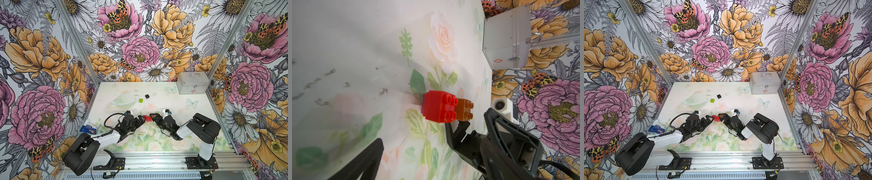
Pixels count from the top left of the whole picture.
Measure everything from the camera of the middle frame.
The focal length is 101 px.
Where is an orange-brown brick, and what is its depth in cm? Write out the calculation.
Position in the image: (464, 109)
Edge pixels: (463, 120), (464, 99)
Size in pixels = √((464 − 463)² + (120 − 99)²) = 21 px
Actual size ≈ 3.3 cm
Depth = focal length × actual size ÷ size in pixels = 101 × 3.3 ÷ 21 = 15.9 cm
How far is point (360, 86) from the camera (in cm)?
10.0
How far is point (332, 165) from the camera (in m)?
0.09
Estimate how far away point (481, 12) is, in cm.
46.0
